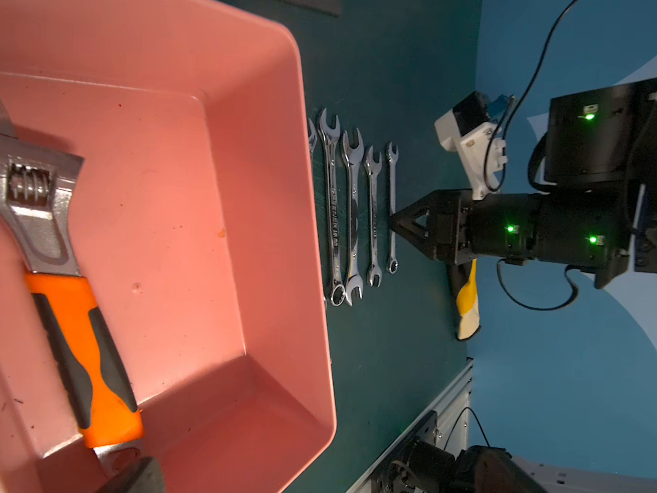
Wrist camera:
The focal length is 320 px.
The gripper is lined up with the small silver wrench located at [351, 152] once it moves 1.1 inches right and 1.2 inches up.
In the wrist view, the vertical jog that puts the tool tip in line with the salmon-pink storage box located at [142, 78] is 3.6 inches up.
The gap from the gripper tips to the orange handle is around 5.6 inches.
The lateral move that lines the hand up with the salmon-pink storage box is 3.9 inches left.
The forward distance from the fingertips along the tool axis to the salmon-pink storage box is 5.3 inches.
